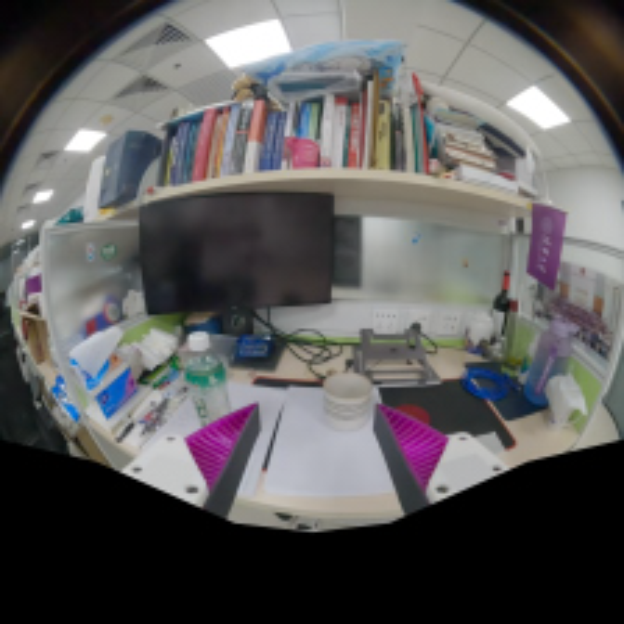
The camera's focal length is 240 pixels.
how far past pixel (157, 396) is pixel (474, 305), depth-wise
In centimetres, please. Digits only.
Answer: 27.2
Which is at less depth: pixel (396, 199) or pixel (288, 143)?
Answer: pixel (288, 143)
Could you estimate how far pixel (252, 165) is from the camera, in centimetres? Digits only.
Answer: 50.7
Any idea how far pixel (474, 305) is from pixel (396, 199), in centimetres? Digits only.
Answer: 46.3
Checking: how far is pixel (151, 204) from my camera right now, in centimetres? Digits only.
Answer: 51.3
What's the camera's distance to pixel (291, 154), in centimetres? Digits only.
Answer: 45.1
